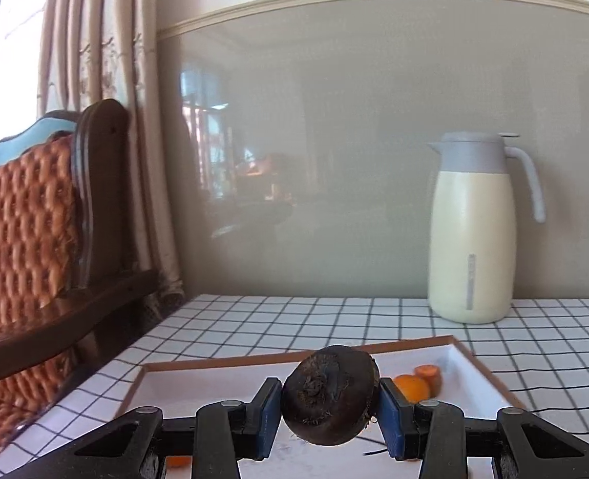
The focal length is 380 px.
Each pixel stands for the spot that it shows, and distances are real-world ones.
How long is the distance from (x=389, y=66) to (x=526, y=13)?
0.284m

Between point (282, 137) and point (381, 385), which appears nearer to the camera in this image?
point (381, 385)

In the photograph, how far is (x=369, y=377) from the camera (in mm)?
128

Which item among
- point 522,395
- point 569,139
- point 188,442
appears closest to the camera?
point 188,442

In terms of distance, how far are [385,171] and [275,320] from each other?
305mm

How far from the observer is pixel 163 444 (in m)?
0.085

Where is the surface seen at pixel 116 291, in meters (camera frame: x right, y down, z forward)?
(-0.291, 0.076, 0.575)

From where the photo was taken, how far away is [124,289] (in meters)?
0.599

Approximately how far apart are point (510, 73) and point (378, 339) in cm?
49.9

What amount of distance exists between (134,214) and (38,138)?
0.993ft

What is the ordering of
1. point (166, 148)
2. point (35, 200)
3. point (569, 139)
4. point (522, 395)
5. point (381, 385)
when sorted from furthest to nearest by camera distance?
point (166, 148)
point (35, 200)
point (569, 139)
point (522, 395)
point (381, 385)

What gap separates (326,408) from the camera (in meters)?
0.121

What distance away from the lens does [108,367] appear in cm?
45.0

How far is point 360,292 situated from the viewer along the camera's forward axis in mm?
678

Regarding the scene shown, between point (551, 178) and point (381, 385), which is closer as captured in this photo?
point (381, 385)

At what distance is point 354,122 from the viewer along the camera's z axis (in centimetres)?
63.3

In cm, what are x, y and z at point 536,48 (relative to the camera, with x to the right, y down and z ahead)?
(40.5, -35.5, 51.4)

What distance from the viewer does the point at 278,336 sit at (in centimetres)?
51.9

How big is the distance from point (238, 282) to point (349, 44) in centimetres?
49.0

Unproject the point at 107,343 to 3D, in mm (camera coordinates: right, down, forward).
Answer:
(-319, 163, 577)

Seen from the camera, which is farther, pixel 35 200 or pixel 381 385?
pixel 35 200

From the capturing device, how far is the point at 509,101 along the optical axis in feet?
1.800

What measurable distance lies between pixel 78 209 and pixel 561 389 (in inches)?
29.66
